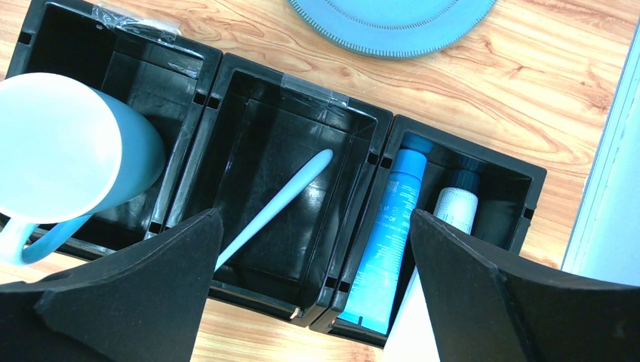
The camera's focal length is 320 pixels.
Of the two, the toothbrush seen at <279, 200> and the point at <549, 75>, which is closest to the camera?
toothbrush seen at <279, 200>
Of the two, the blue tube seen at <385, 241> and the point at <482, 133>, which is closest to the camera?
blue tube seen at <385, 241>
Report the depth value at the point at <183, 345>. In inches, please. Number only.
4.3
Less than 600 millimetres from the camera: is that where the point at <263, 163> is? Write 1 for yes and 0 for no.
1
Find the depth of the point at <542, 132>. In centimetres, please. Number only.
31.2
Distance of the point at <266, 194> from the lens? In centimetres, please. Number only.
28.6
